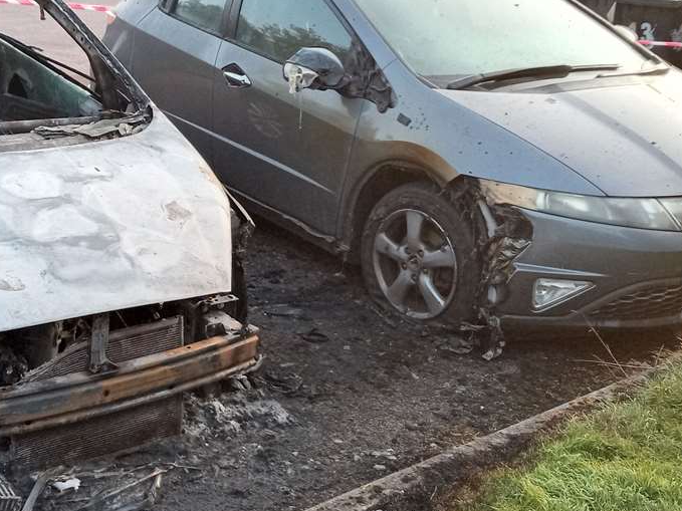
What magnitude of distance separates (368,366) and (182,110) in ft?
7.54

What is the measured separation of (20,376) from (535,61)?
325 cm

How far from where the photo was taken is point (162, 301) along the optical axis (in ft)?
11.9

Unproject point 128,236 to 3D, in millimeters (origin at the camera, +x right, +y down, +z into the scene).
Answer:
(-728, -65, 3792)

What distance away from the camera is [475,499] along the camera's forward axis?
380 cm

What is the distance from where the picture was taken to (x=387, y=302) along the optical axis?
5460 mm

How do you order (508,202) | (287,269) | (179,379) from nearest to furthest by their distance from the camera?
(179,379), (508,202), (287,269)

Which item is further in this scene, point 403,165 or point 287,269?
point 287,269

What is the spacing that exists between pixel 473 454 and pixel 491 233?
118 cm

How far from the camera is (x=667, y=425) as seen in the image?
435cm

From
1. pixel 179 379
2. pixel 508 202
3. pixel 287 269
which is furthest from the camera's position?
pixel 287 269

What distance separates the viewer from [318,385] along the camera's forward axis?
4.82 meters

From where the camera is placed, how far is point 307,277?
6109mm

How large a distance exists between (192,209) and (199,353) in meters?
0.58

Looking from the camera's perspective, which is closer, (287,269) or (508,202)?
(508,202)

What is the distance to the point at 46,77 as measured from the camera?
5189 millimetres

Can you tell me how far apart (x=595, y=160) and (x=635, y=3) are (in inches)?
190

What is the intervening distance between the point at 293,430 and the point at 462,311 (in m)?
1.10

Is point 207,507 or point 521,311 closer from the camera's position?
point 207,507

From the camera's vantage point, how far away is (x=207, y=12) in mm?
6455

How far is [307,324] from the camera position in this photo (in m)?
5.46

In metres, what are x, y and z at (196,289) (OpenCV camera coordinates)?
(-0.49, 0.12, 3.76)

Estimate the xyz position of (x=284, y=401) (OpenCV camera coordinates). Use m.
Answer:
(-0.24, 0.60, 4.65)
